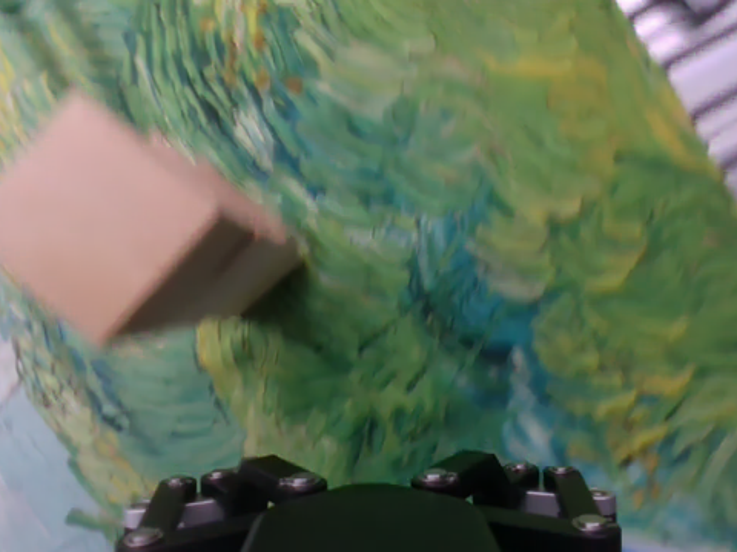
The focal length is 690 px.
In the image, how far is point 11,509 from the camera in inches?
17.05

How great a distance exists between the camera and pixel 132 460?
0.43m

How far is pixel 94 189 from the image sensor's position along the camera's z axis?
0.705 ft

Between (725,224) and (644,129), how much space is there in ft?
0.26

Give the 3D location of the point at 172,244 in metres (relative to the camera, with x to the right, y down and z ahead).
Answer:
(-0.060, -0.010, 0.213)

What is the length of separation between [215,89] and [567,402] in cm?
29.9

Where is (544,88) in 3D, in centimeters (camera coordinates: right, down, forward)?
(11.4, -12.1, 44.6)

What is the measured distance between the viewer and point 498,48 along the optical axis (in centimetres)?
44.7

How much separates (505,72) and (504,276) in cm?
13.2

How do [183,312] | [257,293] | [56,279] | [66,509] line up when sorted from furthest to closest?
[66,509], [257,293], [183,312], [56,279]

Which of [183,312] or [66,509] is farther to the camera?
[66,509]

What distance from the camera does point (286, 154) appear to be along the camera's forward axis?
1.458ft

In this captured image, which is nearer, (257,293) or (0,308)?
(257,293)

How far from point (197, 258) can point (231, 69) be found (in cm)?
25.6

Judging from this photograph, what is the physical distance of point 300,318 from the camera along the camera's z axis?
1.439 ft

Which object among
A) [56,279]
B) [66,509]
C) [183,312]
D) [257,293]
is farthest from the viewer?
[66,509]

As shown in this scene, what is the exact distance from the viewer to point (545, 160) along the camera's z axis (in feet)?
1.45

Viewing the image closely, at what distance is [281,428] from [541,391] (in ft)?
0.54

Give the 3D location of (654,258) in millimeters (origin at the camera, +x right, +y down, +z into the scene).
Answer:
(182, -11, 439)

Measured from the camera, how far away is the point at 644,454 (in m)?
0.43

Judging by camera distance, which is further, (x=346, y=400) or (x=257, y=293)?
(x=346, y=400)

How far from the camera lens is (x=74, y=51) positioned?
44.9cm

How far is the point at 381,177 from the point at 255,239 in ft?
0.58
